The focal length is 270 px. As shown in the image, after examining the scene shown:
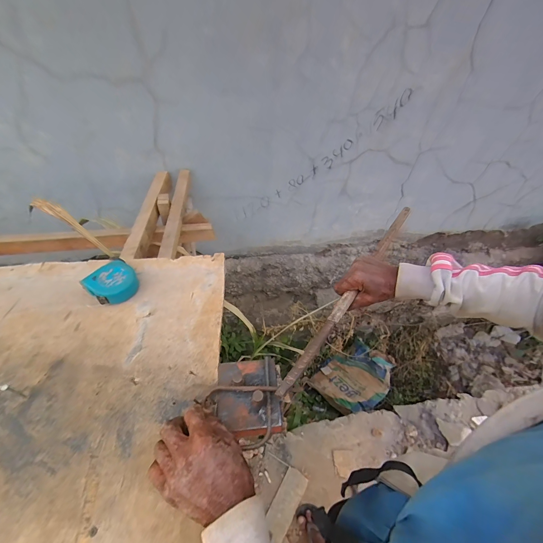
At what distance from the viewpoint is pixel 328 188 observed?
1.219m

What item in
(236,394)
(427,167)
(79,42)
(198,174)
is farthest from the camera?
(427,167)

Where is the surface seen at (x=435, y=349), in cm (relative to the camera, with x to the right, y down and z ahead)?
(123.3, 58.8, 202.3)

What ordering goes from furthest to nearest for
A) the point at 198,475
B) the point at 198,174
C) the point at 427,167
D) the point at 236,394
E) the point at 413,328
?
the point at 413,328 > the point at 427,167 > the point at 198,174 > the point at 236,394 > the point at 198,475

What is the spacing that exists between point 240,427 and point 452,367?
2208 mm

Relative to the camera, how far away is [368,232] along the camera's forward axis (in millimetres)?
1480

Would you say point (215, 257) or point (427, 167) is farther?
point (427, 167)

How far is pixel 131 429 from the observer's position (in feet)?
1.210

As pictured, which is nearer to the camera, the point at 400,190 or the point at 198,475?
the point at 198,475

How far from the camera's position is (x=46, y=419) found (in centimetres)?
37.1

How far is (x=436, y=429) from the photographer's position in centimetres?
127.7

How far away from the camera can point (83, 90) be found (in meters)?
0.789

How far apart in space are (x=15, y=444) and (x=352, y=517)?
471mm

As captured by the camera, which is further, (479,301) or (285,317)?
(285,317)

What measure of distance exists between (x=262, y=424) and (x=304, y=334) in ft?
5.056

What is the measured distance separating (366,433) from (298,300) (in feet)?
2.388

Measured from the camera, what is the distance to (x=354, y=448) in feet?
4.005

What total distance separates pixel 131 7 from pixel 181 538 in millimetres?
1081

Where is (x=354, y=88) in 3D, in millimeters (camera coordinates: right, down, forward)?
(289, -641, 940)

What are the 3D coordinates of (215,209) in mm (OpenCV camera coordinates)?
(-248, -274, 1182)

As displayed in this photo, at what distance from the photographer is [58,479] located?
0.331m

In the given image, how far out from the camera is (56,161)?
0.933 metres

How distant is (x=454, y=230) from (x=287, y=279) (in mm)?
1075
